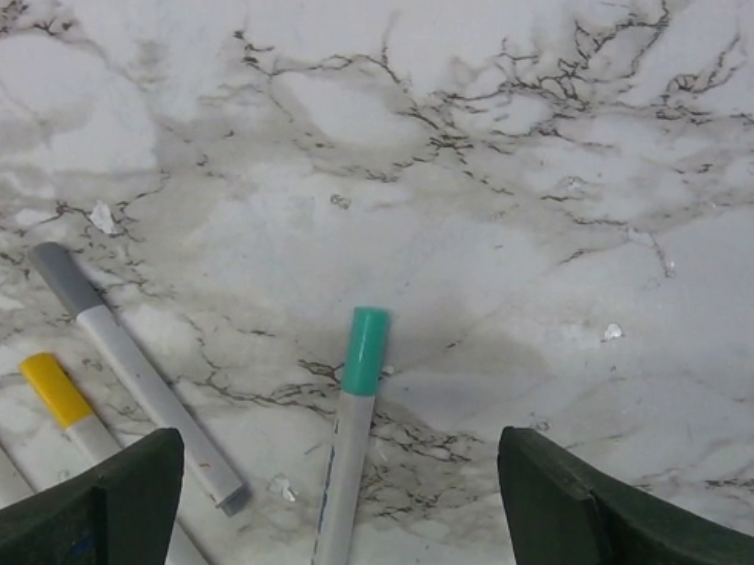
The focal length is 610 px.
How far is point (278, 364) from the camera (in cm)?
22.4
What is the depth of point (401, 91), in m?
0.211
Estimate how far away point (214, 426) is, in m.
0.229
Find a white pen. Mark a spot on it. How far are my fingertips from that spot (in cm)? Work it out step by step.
Where the fingertips would meet: pixel (340, 439), depth ≈ 14.9 cm
White pen: pixel (56, 266), depth ≈ 22.1 cm
Ahead = object depth - fingertip depth = 22.1 - 14.9 = 7.2 cm
Right of the fingertips ≈ -10.8 cm
Down from the fingertips ≈ -5.5 cm
Straight-line distance = √(ahead² + right² + down²) = √(7.2² + (-10.8)² + (-5.5)²) = 14.1 cm
